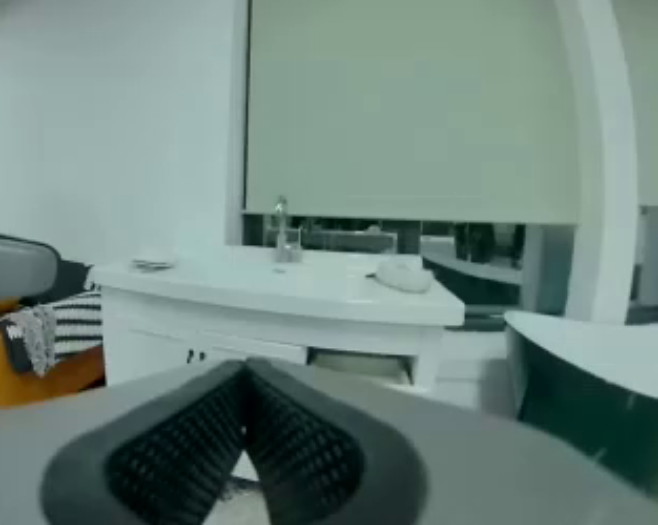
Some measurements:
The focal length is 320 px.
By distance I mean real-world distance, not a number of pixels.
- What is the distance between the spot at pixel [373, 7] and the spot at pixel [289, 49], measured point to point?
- 1.5 ft.
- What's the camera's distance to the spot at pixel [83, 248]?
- 4.3 ft.
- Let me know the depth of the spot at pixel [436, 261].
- 6.7 ft.
